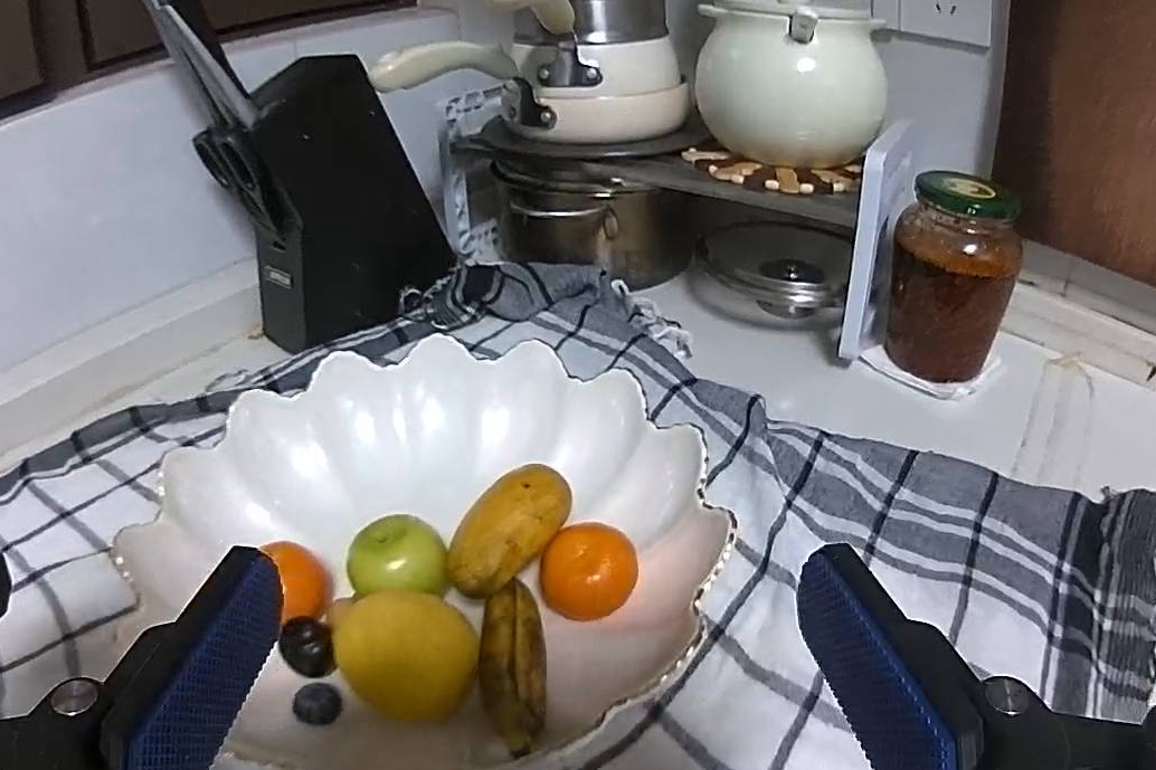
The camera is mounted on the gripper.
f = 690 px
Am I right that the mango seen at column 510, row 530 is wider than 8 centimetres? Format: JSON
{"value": false}
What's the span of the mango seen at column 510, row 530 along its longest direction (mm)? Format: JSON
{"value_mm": 71}
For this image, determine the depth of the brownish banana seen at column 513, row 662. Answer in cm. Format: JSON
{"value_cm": 25.8}
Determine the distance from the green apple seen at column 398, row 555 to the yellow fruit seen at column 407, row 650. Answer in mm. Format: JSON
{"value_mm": 57}
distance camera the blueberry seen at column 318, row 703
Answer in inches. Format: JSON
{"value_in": 10.2}
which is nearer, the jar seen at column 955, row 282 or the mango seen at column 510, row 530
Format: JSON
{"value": "mango"}
